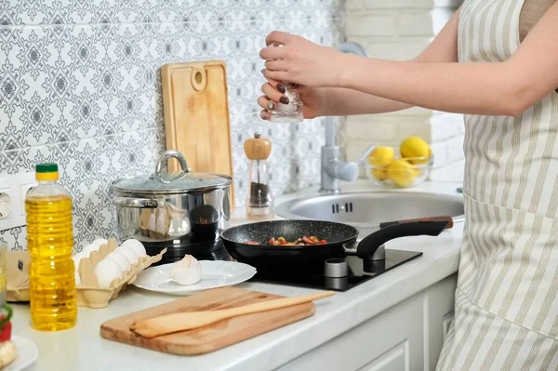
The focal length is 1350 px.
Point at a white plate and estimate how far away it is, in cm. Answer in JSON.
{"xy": [206, 282], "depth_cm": 226.5}
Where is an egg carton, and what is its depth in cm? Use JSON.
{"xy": [86, 278], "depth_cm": 217.7}
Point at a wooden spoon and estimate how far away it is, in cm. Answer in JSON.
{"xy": [212, 315], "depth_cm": 201.8}
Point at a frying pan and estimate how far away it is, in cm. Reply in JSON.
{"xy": [321, 231], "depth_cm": 256.0}
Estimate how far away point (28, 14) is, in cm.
239.9
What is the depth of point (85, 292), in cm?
216.6
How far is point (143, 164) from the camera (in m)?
2.72
